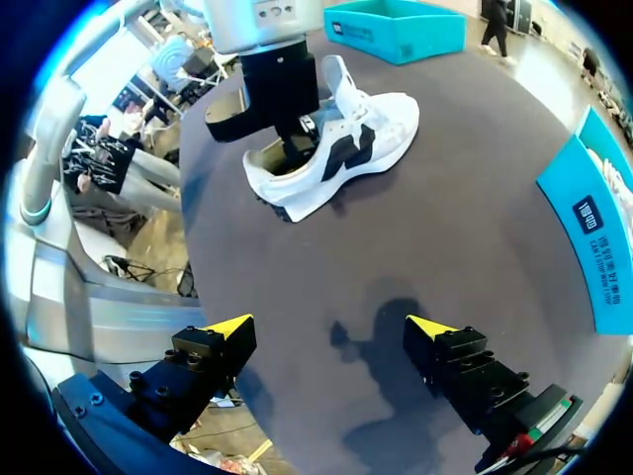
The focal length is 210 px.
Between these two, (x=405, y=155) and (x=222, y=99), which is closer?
(x=222, y=99)

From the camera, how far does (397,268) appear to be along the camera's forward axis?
0.26 metres

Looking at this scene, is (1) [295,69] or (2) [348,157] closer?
(1) [295,69]

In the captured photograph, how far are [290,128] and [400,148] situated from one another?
174 millimetres

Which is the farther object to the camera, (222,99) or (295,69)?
(222,99)

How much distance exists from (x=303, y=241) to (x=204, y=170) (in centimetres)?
35.0

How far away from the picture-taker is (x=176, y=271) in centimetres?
141.7

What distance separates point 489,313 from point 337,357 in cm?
21.7

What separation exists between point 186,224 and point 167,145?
10.420 feet

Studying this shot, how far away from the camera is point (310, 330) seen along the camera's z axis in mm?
271

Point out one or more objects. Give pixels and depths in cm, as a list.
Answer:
- sneaker [366, 139]: 25.2 cm

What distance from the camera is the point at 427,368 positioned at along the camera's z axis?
0.248 ft

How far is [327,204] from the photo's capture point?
12.17 inches

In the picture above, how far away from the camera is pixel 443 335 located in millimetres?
74

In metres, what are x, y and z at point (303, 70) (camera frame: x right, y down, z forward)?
(-0.023, -0.147, 0.131)

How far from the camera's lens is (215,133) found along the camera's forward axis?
0.15 metres

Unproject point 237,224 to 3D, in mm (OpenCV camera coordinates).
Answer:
(-168, -35, 350)

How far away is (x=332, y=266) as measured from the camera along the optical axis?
0.934 feet
